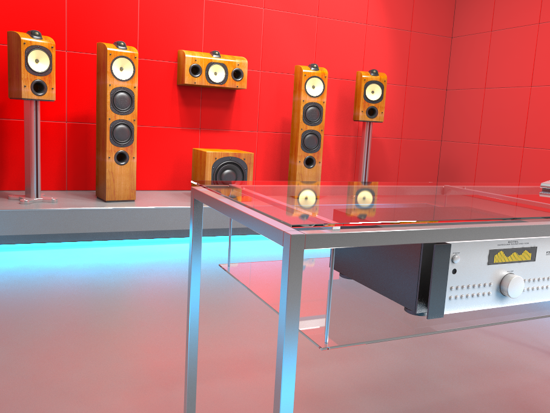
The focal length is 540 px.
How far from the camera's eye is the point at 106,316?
2255 mm

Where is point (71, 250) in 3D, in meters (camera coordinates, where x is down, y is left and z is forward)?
(0.27, 1.23, 3.27)

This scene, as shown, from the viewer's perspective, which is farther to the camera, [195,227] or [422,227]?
[195,227]

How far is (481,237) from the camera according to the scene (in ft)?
3.20

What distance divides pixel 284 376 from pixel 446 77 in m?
4.97

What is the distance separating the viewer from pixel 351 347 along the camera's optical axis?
207 centimetres

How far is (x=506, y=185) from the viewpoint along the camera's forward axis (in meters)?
1.63

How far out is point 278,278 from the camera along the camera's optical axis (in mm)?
1259

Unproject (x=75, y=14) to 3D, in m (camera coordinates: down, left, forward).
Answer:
(-1.36, 1.41, 3.81)

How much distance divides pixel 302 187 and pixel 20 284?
189 centimetres

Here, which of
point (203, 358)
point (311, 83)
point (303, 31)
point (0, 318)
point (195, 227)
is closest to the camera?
point (195, 227)

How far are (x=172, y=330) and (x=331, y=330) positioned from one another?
131 cm

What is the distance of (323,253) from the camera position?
355 cm

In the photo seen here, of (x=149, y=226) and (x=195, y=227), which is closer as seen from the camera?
(x=195, y=227)

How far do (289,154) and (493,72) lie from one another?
2017 mm

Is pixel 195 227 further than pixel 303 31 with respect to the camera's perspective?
No

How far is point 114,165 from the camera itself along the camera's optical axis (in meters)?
3.55

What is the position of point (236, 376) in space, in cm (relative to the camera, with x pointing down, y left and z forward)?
(56, 13, 179)

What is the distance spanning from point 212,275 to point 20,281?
0.94 m

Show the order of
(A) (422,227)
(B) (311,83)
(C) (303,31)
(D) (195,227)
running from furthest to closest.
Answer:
(C) (303,31), (B) (311,83), (D) (195,227), (A) (422,227)

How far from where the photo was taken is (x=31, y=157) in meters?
3.39

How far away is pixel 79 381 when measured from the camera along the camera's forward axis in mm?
1700

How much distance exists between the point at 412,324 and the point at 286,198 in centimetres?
34
